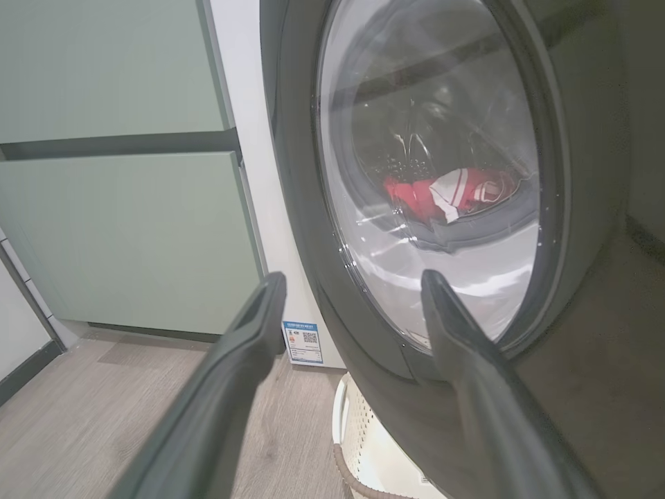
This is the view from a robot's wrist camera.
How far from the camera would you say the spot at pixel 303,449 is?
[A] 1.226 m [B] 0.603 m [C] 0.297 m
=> [B] 0.603 m
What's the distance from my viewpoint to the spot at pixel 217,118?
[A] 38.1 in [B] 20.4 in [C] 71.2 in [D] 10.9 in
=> [B] 20.4 in
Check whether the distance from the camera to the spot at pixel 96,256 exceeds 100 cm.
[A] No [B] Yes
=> [A] No
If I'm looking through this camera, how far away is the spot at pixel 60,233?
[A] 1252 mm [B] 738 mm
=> [B] 738 mm
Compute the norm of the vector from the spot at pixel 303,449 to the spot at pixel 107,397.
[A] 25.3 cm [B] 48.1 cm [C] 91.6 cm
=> [B] 48.1 cm
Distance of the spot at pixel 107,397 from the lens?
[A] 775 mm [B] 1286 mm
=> [A] 775 mm
